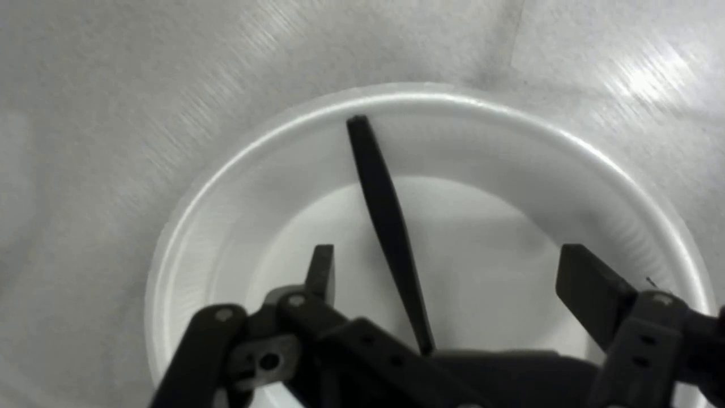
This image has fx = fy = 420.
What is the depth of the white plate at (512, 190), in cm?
15.7
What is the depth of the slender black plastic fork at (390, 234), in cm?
15.9
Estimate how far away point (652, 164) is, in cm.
16.6
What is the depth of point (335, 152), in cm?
16.3
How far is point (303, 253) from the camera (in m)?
0.187
